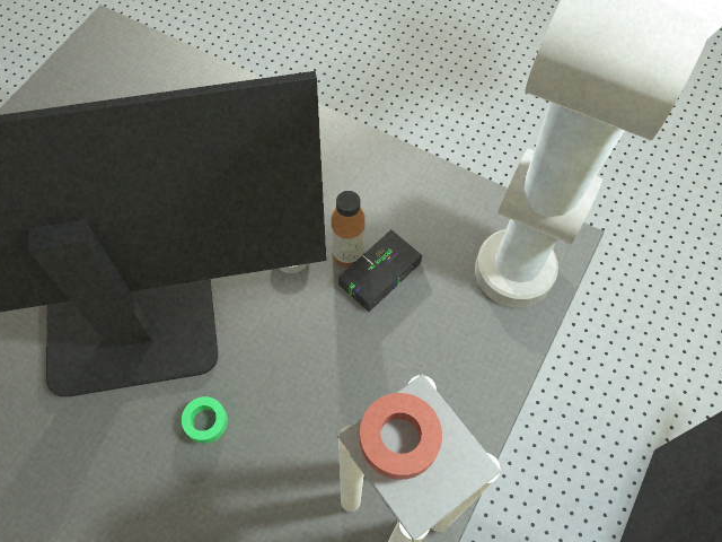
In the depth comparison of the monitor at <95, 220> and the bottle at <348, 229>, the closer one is the monitor.
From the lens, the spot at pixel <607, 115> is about 47.1 cm away.
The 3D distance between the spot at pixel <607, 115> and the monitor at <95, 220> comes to 49.0 cm.
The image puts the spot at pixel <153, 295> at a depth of 96.3 cm.
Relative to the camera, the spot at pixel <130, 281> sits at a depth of 83.6 cm.
